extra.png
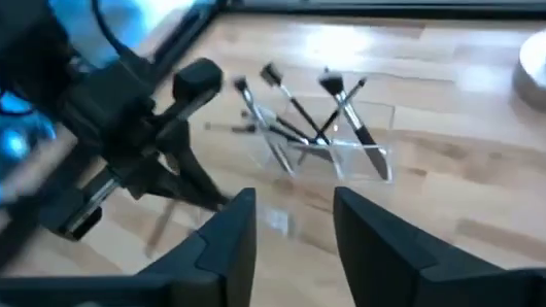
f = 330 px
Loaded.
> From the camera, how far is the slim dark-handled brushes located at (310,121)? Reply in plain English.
Seen from the camera, the slim dark-handled brushes located at (310,121) lies at a depth of 46.6 cm.
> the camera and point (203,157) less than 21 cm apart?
no
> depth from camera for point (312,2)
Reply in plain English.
Looking through the camera, point (312,2) is about 63.1 cm away.
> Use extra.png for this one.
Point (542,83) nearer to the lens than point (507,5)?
yes
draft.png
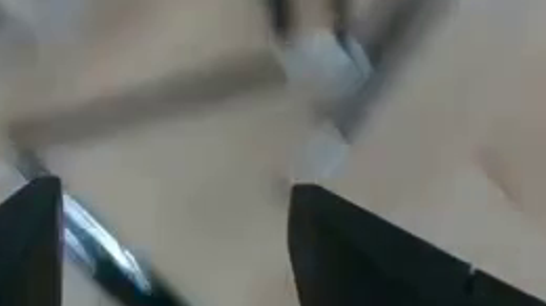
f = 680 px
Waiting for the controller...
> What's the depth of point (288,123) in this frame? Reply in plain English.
Point (288,123) has a depth from the camera of 26.3 cm.
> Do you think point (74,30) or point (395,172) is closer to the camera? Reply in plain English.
Comparing point (74,30) and point (395,172), the smaller distance from the camera belongs to point (74,30).
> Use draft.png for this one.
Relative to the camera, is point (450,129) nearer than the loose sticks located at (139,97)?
no
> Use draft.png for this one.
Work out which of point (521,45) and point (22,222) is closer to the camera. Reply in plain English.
Point (521,45) and point (22,222) differ in depth, and the closer of them is point (22,222).
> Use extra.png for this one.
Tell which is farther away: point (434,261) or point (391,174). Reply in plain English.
Seen from the camera, of point (434,261) and point (391,174) the further one is point (391,174).
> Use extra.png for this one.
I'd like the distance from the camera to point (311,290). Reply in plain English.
Looking through the camera, point (311,290) is about 35.3 cm away.
